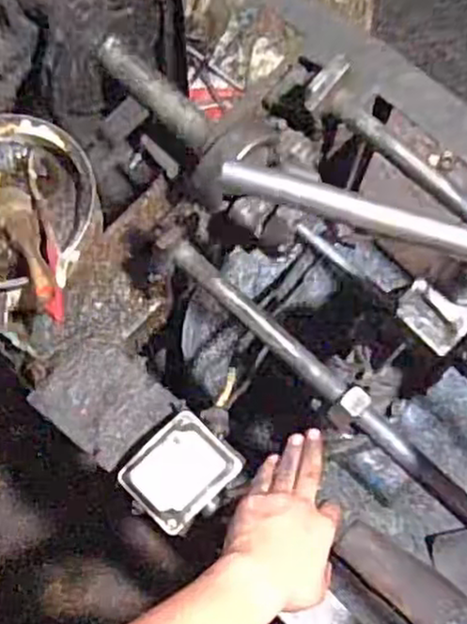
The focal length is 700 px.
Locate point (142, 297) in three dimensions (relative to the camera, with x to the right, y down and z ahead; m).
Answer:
(-0.094, -0.012, 0.711)

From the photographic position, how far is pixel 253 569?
1.605 feet

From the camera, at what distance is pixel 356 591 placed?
0.962m

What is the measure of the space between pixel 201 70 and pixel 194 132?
95.8cm

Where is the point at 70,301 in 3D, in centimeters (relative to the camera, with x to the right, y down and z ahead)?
(-16.7, -0.9, 70.5)

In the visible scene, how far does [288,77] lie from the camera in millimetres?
777

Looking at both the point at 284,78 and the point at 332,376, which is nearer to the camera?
the point at 332,376

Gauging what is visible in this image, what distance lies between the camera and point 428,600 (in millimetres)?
983

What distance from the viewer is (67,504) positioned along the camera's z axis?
1.356m

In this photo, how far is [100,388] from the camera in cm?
65.7

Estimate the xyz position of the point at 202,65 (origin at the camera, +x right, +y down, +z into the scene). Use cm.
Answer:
(-7.4, -51.8, 158.2)

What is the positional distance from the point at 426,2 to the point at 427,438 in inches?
40.65

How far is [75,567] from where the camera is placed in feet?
4.330

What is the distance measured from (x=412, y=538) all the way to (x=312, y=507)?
515mm

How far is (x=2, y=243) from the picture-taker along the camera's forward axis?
0.659 m

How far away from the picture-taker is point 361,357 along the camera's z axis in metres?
0.628

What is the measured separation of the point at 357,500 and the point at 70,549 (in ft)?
2.079

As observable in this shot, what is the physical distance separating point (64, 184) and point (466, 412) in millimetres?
673

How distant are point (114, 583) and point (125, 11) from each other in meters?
1.025
